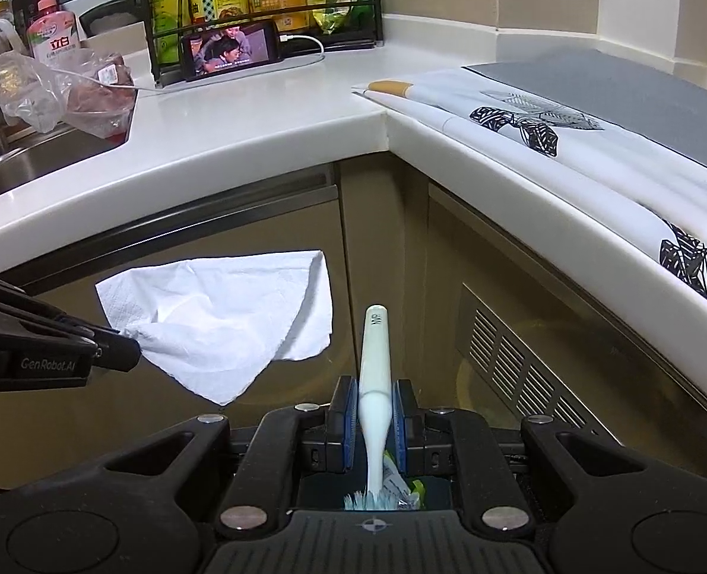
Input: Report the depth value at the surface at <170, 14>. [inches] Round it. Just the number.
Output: 22
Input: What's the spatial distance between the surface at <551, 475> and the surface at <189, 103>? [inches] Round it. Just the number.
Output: 22
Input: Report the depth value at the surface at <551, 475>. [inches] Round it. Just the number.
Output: 3
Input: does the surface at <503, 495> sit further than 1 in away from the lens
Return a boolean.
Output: true
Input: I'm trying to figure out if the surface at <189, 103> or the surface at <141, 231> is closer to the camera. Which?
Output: surface at <141, 231>
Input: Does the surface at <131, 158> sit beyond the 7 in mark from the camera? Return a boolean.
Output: true
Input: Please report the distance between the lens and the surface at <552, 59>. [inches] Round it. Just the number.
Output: 19
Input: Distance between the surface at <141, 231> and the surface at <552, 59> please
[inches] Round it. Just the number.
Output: 21
